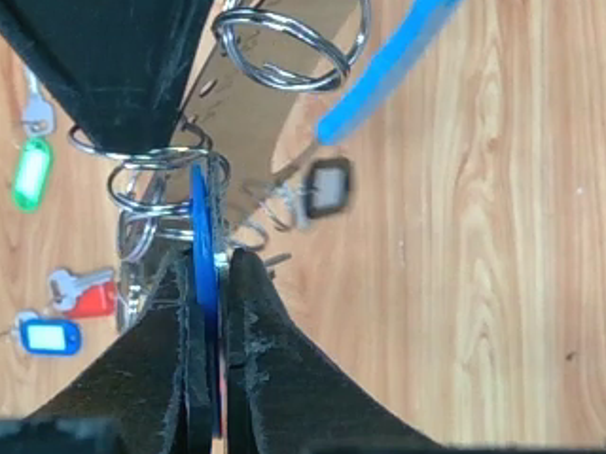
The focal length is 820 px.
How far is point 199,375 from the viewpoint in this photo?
9.1 centimetres

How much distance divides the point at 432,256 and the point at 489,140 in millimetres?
60

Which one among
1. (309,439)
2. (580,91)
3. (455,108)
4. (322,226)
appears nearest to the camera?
(309,439)

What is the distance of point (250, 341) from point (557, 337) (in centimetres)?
29.7

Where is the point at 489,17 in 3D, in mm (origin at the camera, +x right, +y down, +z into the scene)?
(81, -92, 362)

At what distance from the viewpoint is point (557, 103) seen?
0.357 m

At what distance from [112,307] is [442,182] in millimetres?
209

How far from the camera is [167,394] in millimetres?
84

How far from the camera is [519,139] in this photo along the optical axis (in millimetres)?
366

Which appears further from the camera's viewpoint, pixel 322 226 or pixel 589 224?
pixel 322 226

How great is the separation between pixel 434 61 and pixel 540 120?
5.4cm

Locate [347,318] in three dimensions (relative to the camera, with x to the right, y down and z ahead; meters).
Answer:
(0.021, 0.045, 0.416)

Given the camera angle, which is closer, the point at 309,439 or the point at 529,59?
the point at 309,439

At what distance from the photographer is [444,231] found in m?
0.387

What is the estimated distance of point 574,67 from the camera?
35.1 cm

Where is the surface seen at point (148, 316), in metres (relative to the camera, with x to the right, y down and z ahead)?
(-0.021, 0.012, 0.109)

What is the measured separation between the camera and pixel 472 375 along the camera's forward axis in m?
0.393

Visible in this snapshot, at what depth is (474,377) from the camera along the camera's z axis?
0.393 metres

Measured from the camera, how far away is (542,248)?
370 millimetres

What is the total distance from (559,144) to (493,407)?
4.89 inches

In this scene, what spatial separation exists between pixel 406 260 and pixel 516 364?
0.067 m

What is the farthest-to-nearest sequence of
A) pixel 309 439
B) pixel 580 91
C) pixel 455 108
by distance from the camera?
1. pixel 455 108
2. pixel 580 91
3. pixel 309 439

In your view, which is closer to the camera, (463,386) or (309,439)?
(309,439)
